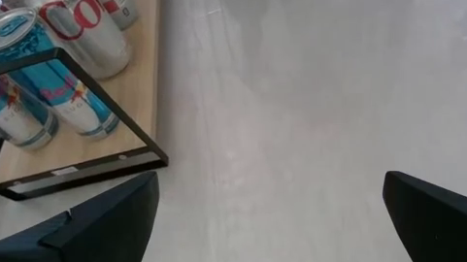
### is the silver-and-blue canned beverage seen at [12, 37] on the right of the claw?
no

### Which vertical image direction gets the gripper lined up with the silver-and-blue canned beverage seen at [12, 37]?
up

